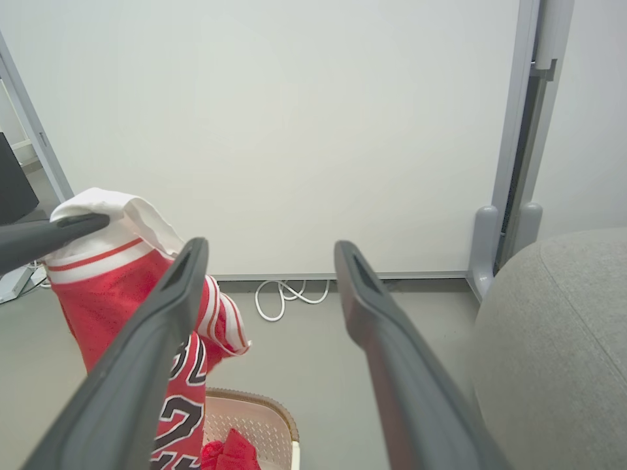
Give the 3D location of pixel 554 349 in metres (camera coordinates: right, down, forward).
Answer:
(0.216, 0.103, 0.308)

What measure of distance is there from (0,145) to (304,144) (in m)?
1.95

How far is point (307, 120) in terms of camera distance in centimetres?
61.8

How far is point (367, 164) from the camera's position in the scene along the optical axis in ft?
2.15

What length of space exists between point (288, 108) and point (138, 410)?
617 mm

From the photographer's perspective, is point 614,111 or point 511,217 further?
point 511,217

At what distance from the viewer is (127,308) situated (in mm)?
186

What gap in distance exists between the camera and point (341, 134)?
628 mm

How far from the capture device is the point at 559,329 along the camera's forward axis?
1.031ft

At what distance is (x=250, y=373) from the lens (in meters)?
0.67

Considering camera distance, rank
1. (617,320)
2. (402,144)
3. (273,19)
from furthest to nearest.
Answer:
(402,144) > (273,19) > (617,320)

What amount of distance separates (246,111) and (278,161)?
0.386 feet

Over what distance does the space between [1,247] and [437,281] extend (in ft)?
2.87

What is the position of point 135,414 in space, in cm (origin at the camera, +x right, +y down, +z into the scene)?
(-3.3, 3.4, 5.6)

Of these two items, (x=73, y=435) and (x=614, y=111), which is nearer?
(x=73, y=435)

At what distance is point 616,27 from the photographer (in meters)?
0.51

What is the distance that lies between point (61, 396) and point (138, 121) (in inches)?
24.86

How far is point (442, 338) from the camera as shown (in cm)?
71.7

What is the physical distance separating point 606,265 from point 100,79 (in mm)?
846

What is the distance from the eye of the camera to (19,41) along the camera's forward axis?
1.859 ft

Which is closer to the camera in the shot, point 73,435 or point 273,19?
point 73,435

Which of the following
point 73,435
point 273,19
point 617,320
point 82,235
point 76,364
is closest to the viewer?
point 73,435

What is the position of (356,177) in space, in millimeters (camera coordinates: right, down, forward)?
(86, -117, 672)
